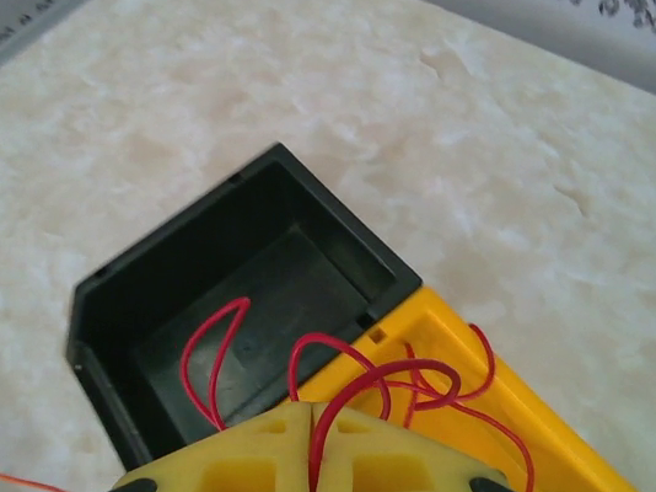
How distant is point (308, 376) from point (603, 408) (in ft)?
0.569

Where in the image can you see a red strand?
(323, 340)

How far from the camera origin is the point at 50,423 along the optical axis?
300mm

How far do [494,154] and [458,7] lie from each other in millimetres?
166

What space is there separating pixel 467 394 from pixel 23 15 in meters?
0.642

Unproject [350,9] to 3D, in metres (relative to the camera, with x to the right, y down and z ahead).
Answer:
(0.021, -0.219, 0.445)

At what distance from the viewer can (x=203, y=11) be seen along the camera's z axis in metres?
0.470

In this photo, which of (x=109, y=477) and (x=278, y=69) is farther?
(x=278, y=69)

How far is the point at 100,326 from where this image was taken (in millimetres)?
277

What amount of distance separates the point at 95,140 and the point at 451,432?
0.359 meters

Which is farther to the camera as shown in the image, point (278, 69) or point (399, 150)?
point (278, 69)

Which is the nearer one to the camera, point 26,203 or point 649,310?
point 649,310

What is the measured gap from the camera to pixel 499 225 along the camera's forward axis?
1.086 ft

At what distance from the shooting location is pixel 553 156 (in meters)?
0.351

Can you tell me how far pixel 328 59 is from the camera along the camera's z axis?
419mm

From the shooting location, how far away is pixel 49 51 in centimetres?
47.0

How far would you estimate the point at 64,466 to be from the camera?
0.942ft

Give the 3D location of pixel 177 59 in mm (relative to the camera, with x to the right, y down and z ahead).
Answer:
(-140, -174, 442)
